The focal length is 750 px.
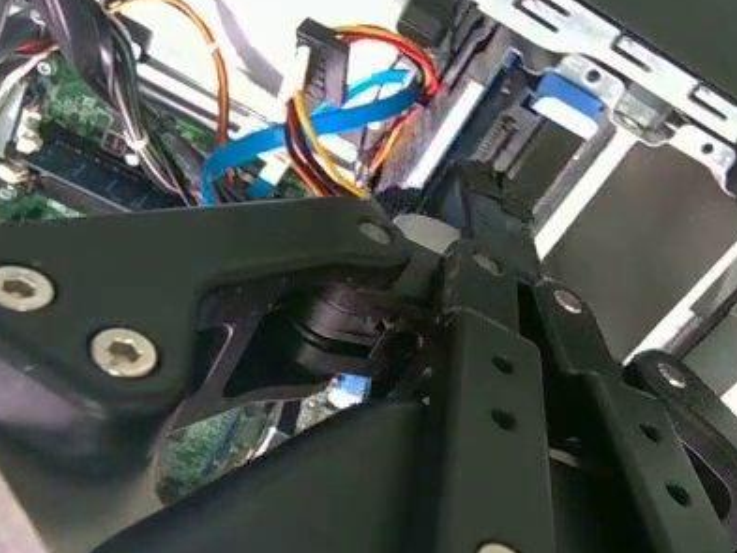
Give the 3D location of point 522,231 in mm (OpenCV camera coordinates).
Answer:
(31, -9, 149)

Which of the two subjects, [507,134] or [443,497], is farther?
[507,134]

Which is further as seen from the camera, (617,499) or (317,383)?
(317,383)

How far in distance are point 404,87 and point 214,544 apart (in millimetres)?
208

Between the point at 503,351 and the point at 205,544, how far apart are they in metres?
0.045

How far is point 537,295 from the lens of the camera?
0.414 ft

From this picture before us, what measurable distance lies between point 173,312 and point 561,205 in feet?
0.458

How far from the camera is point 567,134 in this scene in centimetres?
18.8

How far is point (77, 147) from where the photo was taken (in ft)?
1.151

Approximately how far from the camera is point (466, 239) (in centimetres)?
13.4

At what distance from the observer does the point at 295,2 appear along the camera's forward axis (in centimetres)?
32.5

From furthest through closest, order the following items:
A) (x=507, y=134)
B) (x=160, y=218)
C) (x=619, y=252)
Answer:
(x=619, y=252), (x=507, y=134), (x=160, y=218)

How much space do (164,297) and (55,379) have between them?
0.017 meters

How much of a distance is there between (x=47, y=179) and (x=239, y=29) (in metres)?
0.110

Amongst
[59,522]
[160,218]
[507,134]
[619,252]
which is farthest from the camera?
[619,252]

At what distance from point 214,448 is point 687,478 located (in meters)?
0.401

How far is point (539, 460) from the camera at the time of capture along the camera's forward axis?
7.8 centimetres

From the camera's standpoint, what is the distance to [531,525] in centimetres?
6.8

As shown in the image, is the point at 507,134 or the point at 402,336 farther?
the point at 507,134

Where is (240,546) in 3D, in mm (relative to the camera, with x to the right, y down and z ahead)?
(-11, 23, 64)

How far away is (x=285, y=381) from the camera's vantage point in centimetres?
10.9

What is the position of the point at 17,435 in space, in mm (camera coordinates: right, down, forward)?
(-31, 14, 70)

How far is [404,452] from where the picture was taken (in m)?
0.081
